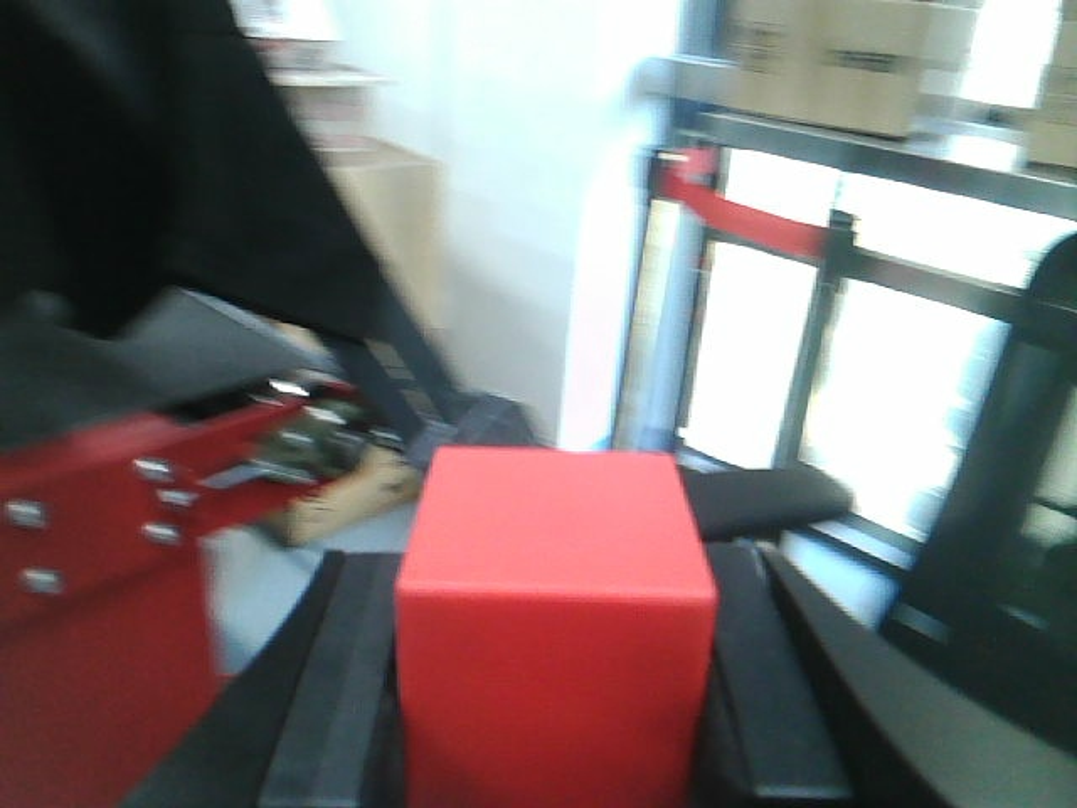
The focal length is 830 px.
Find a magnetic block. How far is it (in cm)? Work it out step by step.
Location: (559, 596)
Edge pixels: (397, 627), (712, 627)
Apparent span = 712 − 397 = 315 px
Real span ≈ 3.0 cm
Depth = focal length × real span / apparent span = 830 × 3.0 / 315 = 7.9 cm
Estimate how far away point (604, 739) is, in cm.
8.3
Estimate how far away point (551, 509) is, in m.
0.090
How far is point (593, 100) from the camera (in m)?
1.570
